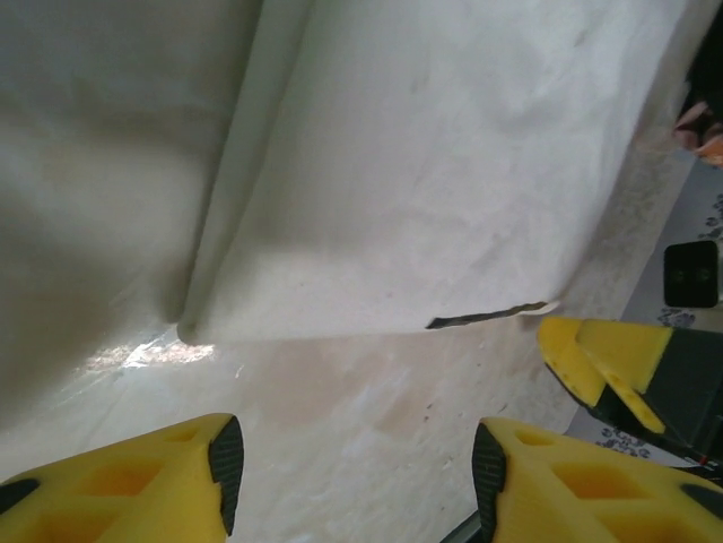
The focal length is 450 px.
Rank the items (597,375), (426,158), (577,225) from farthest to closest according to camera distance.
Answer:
(597,375), (577,225), (426,158)

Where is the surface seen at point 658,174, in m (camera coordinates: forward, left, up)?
(0.445, -0.308, 0.102)

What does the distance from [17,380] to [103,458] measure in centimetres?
3.1

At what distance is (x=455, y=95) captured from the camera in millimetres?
126

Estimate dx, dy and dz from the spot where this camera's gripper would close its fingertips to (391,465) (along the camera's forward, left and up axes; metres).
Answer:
(0.142, -0.019, -0.067)

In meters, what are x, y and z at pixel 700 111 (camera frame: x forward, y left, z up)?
(0.405, -0.320, 0.151)

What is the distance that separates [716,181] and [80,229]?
0.802m

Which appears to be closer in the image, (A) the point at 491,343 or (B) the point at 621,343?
(B) the point at 621,343

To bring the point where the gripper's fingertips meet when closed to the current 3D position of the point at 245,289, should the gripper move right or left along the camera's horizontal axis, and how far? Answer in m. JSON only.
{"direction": "left", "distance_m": 0.026}

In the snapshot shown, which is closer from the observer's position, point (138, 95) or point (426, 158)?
point (138, 95)

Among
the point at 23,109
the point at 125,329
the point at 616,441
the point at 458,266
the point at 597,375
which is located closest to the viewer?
the point at 23,109

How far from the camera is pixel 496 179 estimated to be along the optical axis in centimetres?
15.4

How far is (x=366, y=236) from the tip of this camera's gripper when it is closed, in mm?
52

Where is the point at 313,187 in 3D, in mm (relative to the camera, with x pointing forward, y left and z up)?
(104, 9, 21)

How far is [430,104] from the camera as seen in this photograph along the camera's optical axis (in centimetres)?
12.1

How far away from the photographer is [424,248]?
0.456 ft

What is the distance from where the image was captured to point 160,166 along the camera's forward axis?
9.1cm

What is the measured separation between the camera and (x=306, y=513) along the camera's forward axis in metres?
0.189

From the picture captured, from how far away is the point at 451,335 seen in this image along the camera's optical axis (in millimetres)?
226

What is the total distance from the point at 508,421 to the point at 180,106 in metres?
0.091

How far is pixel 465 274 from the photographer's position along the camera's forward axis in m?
0.161

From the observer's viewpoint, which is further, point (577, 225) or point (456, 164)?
point (577, 225)

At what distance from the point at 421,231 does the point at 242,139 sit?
6.0 centimetres

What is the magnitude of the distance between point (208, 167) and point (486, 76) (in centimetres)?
8.7

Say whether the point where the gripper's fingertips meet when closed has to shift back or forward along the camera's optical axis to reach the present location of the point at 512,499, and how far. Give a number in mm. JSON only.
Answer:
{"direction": "back", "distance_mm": 20}

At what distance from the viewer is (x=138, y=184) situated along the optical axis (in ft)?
0.291

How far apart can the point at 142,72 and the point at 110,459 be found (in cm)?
6.8
